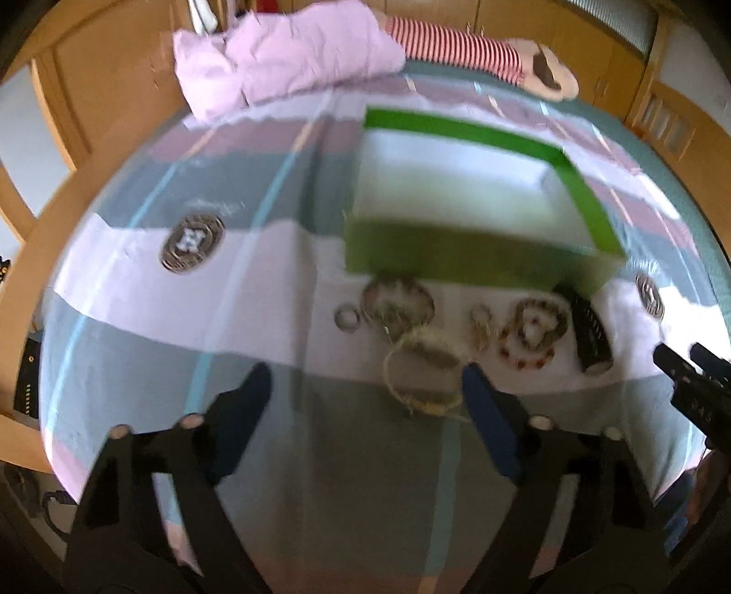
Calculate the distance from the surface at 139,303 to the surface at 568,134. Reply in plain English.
My estimate is 90.3 cm.

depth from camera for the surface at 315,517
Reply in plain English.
Close to 14.3 cm.

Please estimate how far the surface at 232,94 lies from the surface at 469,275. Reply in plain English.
They're about 52.1 cm apart.

